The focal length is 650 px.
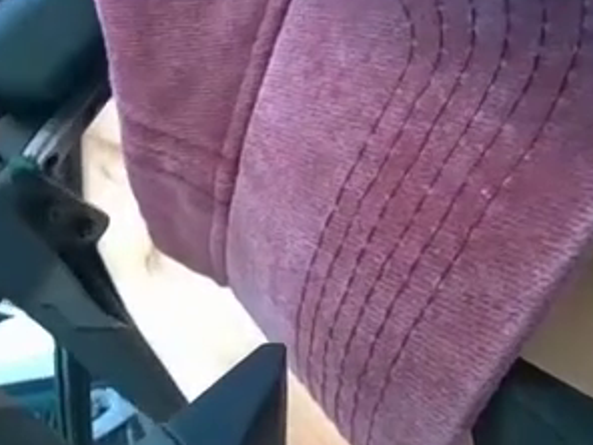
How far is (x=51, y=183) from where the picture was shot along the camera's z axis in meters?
0.180

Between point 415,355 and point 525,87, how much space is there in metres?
0.042

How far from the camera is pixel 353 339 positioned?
107 mm

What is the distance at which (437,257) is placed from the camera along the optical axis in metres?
0.095

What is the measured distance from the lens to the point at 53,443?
0.196 meters

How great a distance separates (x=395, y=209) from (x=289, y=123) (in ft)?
0.091

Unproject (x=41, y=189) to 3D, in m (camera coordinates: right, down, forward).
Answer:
(-0.067, -0.008, 0.176)

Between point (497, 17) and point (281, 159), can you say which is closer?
point (497, 17)

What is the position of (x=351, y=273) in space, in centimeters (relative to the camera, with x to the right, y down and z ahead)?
(0.9, 0.8, 10.6)

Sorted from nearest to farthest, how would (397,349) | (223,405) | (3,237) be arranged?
(223,405) → (397,349) → (3,237)

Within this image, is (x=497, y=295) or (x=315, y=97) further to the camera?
(x=315, y=97)

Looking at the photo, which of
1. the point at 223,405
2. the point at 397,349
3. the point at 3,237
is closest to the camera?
the point at 223,405

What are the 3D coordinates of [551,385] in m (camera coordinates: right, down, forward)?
(0.034, 0.022, 0.085)

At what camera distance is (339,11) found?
106mm

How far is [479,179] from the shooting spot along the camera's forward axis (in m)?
0.091

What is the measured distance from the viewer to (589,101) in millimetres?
84

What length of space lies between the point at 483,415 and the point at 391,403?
0.015m

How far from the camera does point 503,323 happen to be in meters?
0.087

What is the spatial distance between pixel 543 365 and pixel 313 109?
2.65 inches

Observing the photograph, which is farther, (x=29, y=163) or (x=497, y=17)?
(x=29, y=163)

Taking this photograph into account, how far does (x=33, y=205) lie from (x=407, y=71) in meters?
0.116

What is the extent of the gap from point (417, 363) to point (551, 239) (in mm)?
28

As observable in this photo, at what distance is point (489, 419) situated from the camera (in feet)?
0.301
